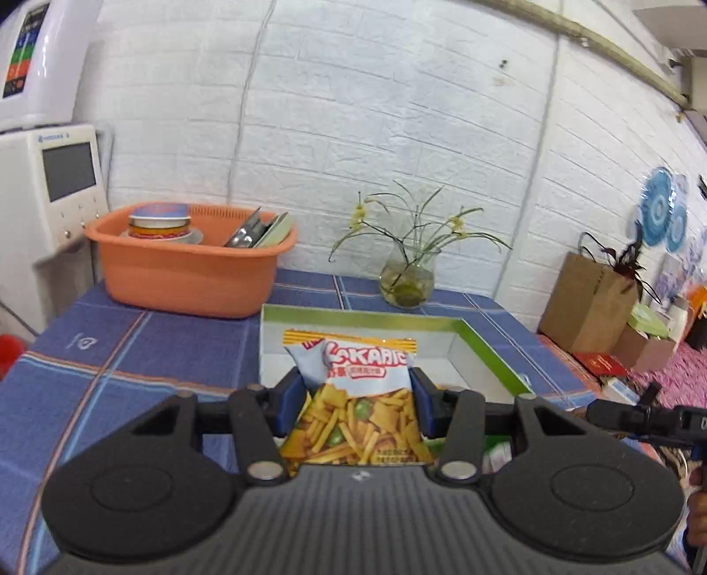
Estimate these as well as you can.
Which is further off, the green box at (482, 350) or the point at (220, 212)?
The point at (220, 212).
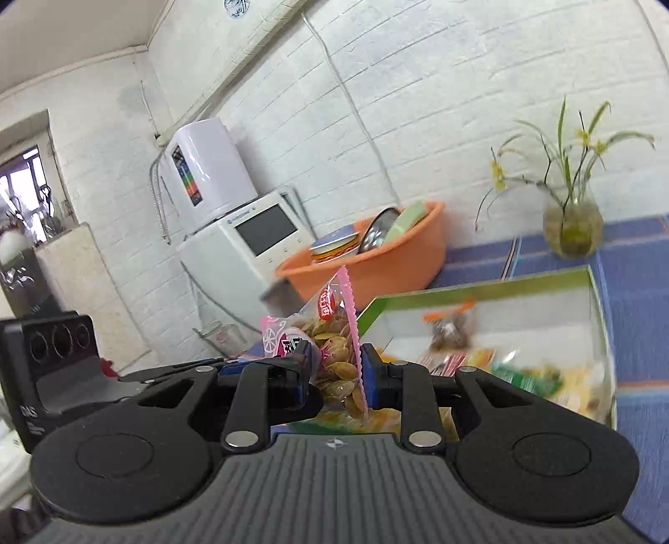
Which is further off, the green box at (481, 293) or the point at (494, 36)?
The point at (494, 36).
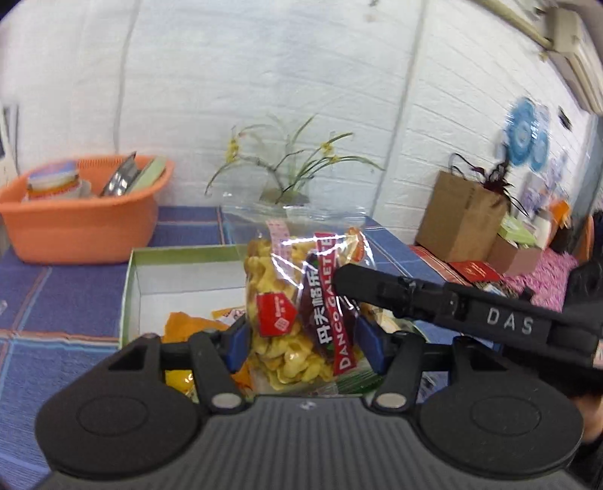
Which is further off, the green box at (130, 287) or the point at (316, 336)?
The green box at (130, 287).
